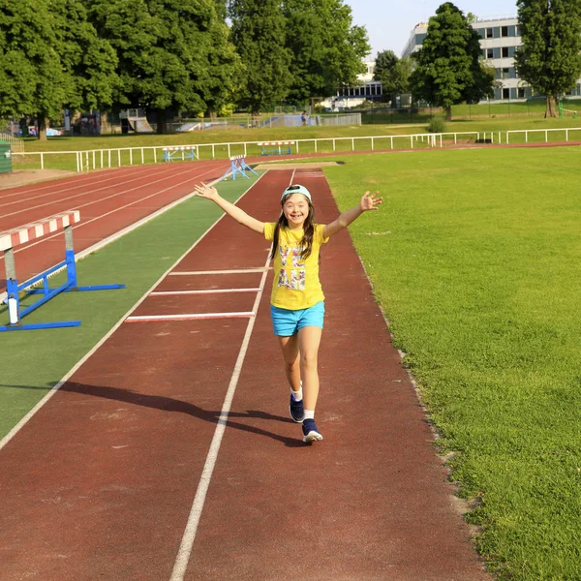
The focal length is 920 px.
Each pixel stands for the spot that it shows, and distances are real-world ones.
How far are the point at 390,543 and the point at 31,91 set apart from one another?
59563 mm

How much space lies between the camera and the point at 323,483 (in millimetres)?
5648

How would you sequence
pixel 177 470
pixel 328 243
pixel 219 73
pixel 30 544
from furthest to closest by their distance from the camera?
pixel 219 73 > pixel 328 243 > pixel 177 470 > pixel 30 544

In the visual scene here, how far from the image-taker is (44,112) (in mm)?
63031

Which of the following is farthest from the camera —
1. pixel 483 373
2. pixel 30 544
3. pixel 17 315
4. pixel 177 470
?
pixel 17 315

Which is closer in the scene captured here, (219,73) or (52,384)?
(52,384)

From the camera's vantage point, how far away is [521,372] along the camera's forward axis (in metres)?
7.73

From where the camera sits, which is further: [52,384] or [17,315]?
[17,315]

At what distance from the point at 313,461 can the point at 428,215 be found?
15.4 meters

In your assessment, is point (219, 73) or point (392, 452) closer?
point (392, 452)

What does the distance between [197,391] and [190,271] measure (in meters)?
6.72

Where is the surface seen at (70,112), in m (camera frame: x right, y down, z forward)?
(-18.03, -14.55, 75.44)

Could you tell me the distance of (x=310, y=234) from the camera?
631cm

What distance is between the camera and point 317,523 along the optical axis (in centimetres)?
505

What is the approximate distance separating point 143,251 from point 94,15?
60.9m

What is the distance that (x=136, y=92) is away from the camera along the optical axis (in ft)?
240

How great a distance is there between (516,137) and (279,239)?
61.8m

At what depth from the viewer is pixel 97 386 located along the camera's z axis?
8.14m

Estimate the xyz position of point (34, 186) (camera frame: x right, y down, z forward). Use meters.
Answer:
(-10.40, -4.23, 37.41)

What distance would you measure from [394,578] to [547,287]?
7871 mm

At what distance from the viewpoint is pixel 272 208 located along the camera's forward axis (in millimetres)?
25453

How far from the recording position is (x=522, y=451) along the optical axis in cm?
582

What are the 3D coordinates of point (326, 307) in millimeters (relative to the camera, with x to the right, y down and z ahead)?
(440, 205, 11164)
